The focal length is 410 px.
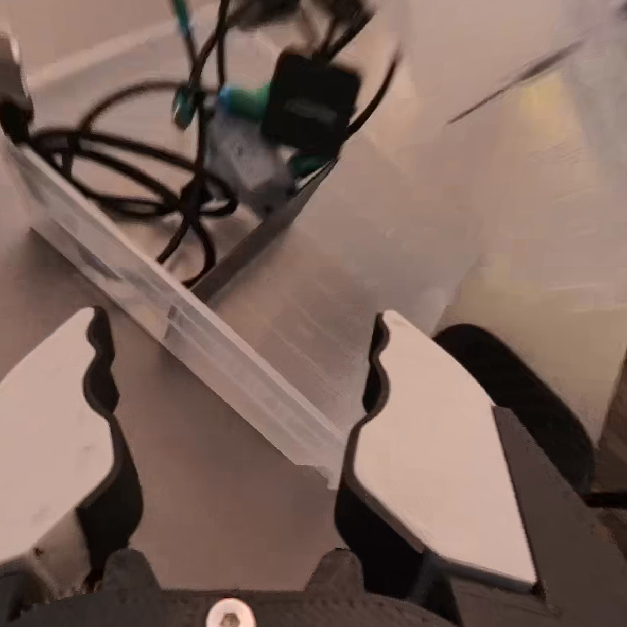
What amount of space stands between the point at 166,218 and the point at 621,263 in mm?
309

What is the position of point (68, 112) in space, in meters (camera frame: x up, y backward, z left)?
(0.174, -0.335, 0.214)

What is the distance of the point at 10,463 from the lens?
0.209 ft

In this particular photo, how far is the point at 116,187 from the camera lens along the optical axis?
1.067 ft

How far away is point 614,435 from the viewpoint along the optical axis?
1.64m

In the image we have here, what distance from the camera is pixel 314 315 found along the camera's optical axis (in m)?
0.36

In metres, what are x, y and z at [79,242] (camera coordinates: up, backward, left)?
(0.046, -0.245, 0.152)

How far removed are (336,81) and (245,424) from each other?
0.24 meters

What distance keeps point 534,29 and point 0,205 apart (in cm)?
34.3

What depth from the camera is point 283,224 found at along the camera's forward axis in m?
0.36

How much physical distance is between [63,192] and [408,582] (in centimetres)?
22.8

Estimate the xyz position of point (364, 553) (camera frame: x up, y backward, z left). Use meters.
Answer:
(-0.042, -0.073, -0.008)

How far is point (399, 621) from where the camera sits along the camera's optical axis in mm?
51

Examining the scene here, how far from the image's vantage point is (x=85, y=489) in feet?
0.20

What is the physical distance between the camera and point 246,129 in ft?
1.00

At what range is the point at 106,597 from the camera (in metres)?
0.05
